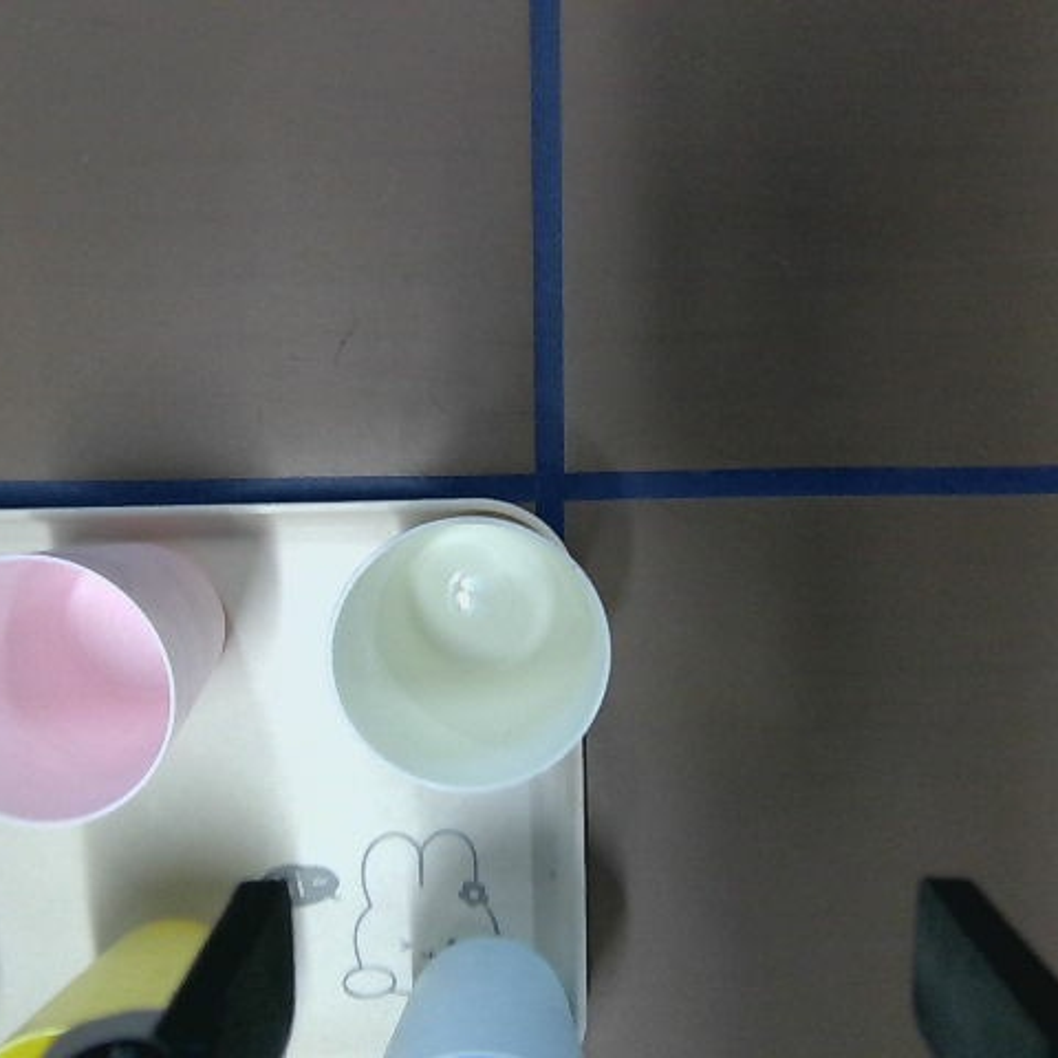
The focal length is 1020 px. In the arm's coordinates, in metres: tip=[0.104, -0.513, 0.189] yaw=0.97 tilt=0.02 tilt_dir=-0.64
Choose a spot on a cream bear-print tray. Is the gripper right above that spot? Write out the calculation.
Cream bear-print tray: at (400, 869)
Spot straight below the gripper: (578, 669)
Offset right in the picture ≈ -0.061 m
Offset up in the picture ≈ -0.089 m
Picture right, in the arm's axes = (cos(yaw), sin(yaw)) = (cos(0.97), sin(0.97)) = (0.565, 0.825)
Picture up, in the arm's axes = (-sin(yaw), cos(yaw)) = (-0.825, 0.565)
Move = offset right · picture right + offset up · picture up = -0.061 · (0.565, 0.825) + (-0.089) · (-0.825, 0.565) = (0.039, -0.101) m
New position = tip + move = (0.104, -0.513) + (0.039, -0.101) = (0.143, -0.614) m
Distance to move = √(0.039² + (-0.101)²) = 0.108 m
Lined up (within 0.02 m)? 0.108 ≥ 0.02, so no
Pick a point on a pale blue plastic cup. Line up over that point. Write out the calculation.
Pale blue plastic cup: at (488, 1001)
Spot straight below the gripper: (578, 669)
Offset right in the picture ≈ -0.028 m
Offset up in the picture ≈ -0.111 m
Picture right, in the arm's axes = (cos(yaw), sin(yaw)) = (cos(0.97), sin(0.97)) = (0.565, 0.825)
Picture up, in the arm's axes = (-sin(yaw), cos(yaw)) = (-0.825, 0.565)
Move = offset right · picture right + offset up · picture up = -0.028 · (0.565, 0.825) + (-0.111) · (-0.825, 0.565) = (0.076, -0.086) m
New position = tip + move = (0.104, -0.513) + (0.076, -0.086) = (0.180, -0.599) m
Distance to move = √(0.076² + (-0.086)²) = 0.115 m
Lined up to begin with (within 0.02 m)? 0.115 ≥ 0.02, so no
